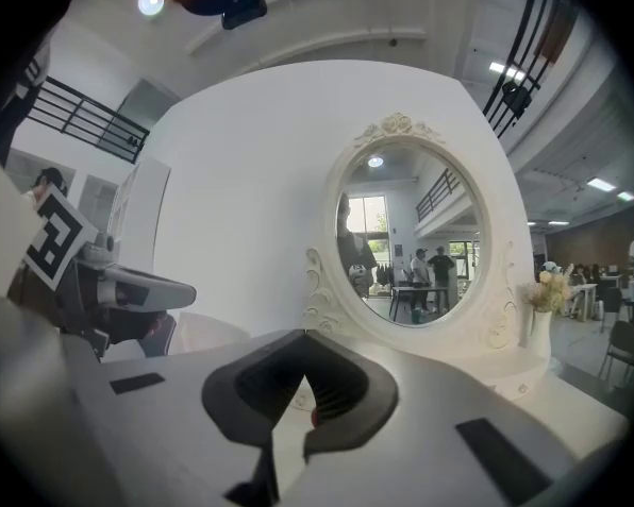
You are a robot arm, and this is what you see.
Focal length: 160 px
Tell me the distance from the viewpoint to the spot at (438, 196).
roughly 42.0 centimeters

Tell me the distance from the viewpoint to the spot at (301, 135).
roughly 56.8 centimeters

Tell me the distance from the viewpoint to the spot at (398, 216).
roughly 44.9 centimeters

Tell me the distance from the viewpoint to the spot at (189, 132).
roughly 88.7 centimeters

